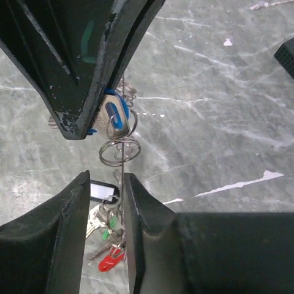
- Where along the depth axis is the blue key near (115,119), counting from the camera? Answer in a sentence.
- The blue key near (115,119) lies at roughly 0.128 meters from the camera.
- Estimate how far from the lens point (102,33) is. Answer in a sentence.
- The estimated depth of point (102,33) from the camera is 0.096 meters.
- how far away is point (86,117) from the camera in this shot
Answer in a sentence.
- Relative to the camera, point (86,117) sits at a depth of 0.124 meters.
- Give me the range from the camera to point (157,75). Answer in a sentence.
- Point (157,75) appears at a camera distance of 0.341 meters.
